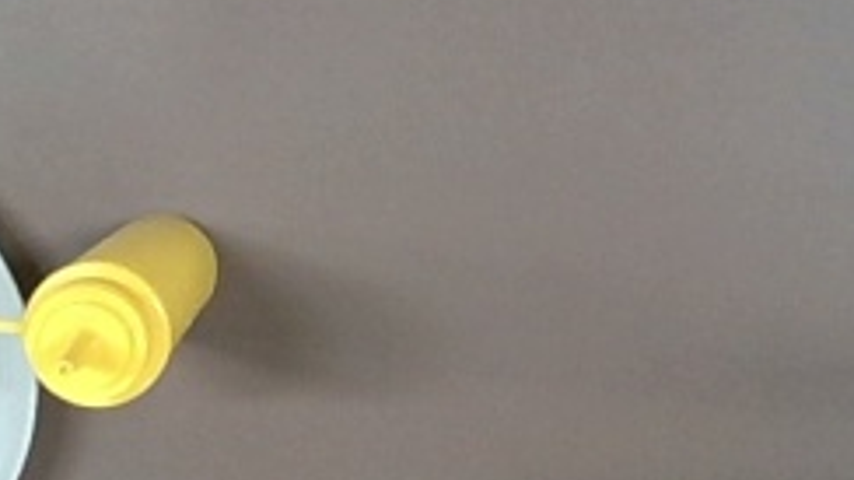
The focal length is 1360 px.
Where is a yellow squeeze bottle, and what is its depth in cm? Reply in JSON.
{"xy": [106, 324], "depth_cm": 42.8}
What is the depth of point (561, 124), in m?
0.566
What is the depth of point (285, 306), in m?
0.573
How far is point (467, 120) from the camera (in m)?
0.566
